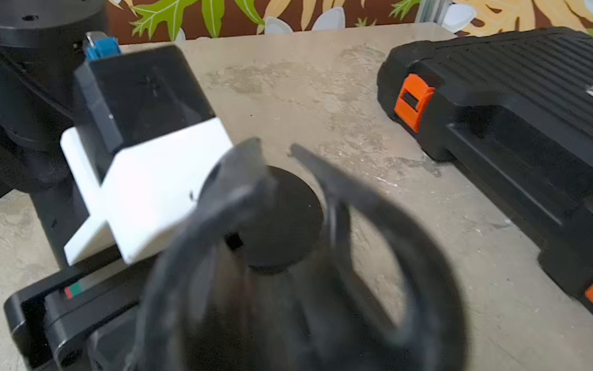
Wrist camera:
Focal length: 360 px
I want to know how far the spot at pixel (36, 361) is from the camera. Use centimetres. That's 12.4 centimetres.
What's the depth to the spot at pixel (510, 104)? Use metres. The camera is 0.371 metres from the spot at pixel (510, 104).
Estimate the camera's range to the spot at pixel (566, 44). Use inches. The depth is 18.9 inches.
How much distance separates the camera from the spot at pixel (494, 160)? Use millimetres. It's roughly 349 millimetres from the lens.
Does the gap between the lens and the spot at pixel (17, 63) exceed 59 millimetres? Yes
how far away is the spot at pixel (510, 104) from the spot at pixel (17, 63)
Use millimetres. That's roughly 393 millimetres.
